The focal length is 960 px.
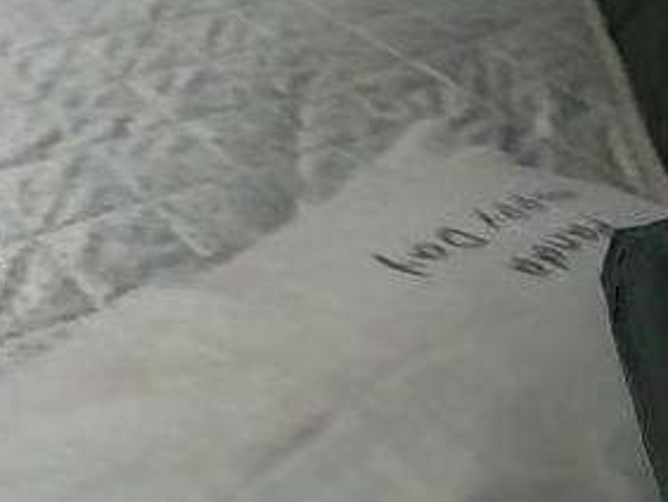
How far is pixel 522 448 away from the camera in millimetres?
390

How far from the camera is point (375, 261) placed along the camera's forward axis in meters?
0.478

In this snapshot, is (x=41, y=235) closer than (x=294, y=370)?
No

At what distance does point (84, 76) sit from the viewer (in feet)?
2.947

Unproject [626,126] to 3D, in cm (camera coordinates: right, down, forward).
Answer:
(27.2, -11.8, 93.9)

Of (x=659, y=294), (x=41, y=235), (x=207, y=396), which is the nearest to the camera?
(x=659, y=294)

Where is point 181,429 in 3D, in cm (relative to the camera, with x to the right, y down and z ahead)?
(-6.0, 6.9, 37.5)

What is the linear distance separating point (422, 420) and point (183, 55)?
64.8cm

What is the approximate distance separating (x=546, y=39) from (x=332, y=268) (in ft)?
2.240

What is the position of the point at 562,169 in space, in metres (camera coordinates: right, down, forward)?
(0.198, -0.073, 0.872)

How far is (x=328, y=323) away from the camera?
43.2 cm

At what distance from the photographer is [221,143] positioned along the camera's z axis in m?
0.836

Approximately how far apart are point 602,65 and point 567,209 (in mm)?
540

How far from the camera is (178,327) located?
0.439 metres

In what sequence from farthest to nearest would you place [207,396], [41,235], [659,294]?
[41,235] > [207,396] > [659,294]

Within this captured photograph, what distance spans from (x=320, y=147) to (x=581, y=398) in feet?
1.558

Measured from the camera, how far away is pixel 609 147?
908 mm

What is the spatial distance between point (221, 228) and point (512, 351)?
35.8 centimetres

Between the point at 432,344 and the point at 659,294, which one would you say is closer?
the point at 659,294

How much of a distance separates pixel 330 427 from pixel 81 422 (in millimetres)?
99

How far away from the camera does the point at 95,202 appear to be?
29.38 inches

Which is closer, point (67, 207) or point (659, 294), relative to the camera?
point (659, 294)

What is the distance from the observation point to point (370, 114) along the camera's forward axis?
0.908 meters
